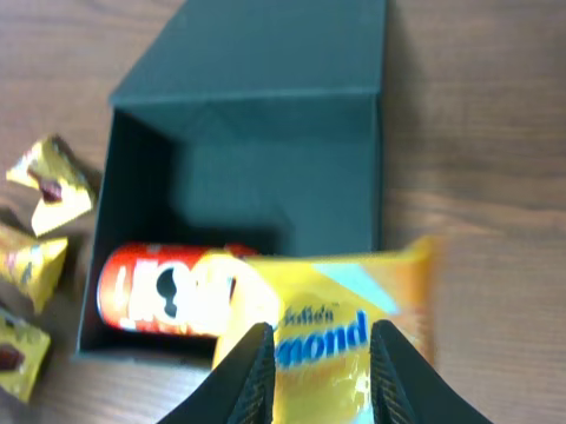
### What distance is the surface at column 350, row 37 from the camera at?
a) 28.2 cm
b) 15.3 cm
a)

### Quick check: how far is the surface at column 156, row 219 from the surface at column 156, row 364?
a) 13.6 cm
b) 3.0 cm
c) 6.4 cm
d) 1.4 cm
a)

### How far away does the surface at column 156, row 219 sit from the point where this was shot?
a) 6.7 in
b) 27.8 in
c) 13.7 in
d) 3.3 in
c)

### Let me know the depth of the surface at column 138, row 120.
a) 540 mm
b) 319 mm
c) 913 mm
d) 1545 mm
b)

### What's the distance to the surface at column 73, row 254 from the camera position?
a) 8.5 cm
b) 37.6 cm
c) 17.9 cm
b)

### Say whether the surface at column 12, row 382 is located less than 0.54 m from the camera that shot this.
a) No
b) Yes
b)

